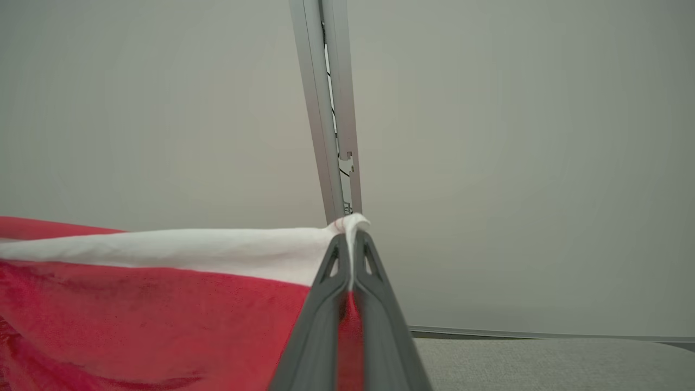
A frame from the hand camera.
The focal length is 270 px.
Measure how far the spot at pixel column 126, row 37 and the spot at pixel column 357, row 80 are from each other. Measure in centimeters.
About 37.4 centimeters.
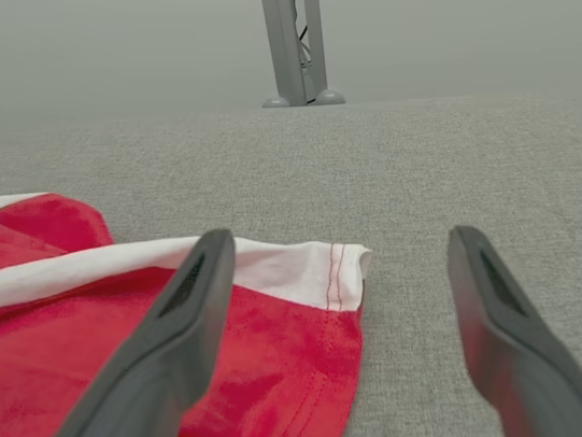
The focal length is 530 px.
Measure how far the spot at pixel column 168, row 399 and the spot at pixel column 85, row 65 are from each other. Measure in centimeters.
About 71.0 centimeters.
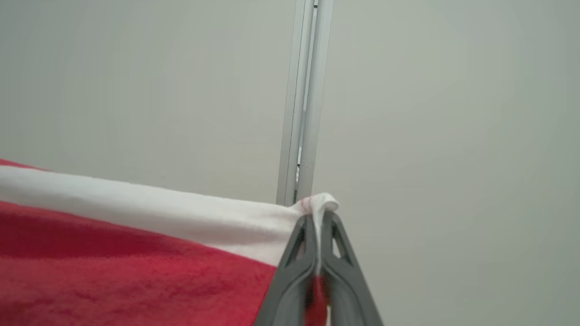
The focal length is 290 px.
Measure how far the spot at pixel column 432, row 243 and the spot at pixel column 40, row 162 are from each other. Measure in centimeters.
About 92.2 centimeters.
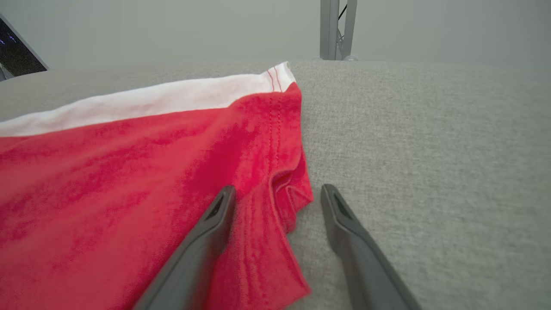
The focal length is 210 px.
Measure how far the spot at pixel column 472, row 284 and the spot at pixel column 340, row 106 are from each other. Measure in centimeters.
About 11.7 centimeters.
